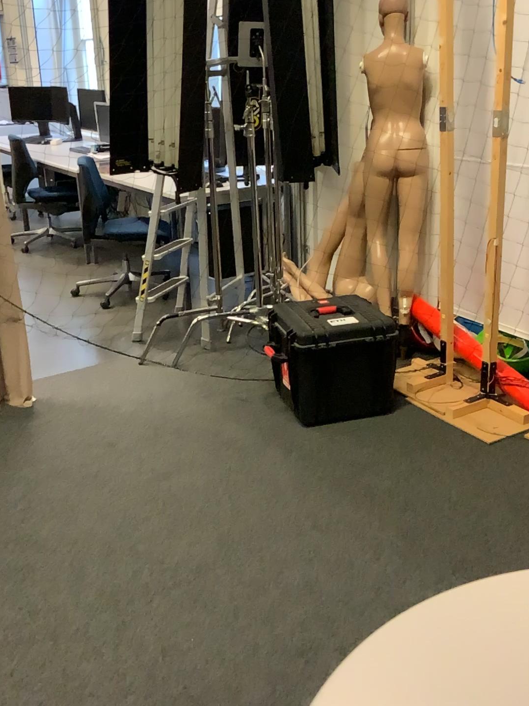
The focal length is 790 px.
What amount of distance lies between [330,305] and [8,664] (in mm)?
2170

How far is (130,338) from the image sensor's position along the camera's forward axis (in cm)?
436

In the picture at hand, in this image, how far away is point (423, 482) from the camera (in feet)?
9.49

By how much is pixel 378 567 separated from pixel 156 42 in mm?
2522

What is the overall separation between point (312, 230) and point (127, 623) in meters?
2.83

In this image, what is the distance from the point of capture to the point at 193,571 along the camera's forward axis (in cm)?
245

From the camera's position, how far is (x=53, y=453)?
10.4 ft

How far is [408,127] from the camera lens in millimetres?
3699

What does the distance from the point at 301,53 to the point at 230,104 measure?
72cm

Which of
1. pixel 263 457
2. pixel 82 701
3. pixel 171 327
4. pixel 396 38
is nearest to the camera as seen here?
pixel 82 701

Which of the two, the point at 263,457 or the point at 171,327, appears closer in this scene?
the point at 263,457

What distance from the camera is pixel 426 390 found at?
11.5 feet

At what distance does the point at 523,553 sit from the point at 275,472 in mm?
940

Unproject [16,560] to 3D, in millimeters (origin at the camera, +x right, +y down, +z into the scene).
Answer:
(-779, 648, 2526)

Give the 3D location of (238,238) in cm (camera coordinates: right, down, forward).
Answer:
(-16, -68, 467)

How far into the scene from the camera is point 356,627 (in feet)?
7.28

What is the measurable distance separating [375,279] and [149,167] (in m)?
1.28

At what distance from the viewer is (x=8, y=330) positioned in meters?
3.57

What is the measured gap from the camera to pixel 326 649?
2131mm

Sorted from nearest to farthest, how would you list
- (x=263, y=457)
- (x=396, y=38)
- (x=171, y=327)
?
(x=263, y=457) → (x=396, y=38) → (x=171, y=327)

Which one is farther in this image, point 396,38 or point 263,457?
point 396,38

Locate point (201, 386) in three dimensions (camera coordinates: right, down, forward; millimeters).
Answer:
(-303, 159, 3781)
